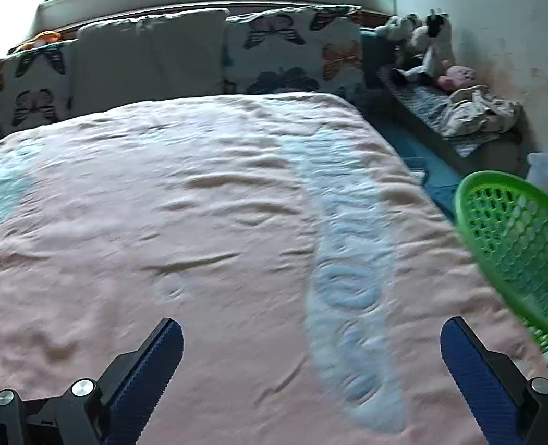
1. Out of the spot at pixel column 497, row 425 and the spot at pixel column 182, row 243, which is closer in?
the spot at pixel column 497, row 425
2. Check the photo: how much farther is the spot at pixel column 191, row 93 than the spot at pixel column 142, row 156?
about 65.0 centimetres
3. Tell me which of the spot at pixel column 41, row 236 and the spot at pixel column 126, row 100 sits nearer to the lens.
the spot at pixel column 41, row 236
